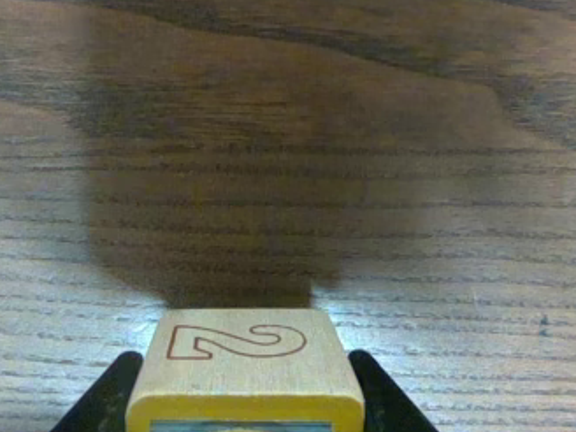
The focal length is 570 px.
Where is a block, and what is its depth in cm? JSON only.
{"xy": [243, 415], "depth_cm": 7.2}
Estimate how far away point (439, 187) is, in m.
0.108
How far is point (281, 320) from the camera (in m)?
0.094
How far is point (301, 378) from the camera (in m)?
0.075
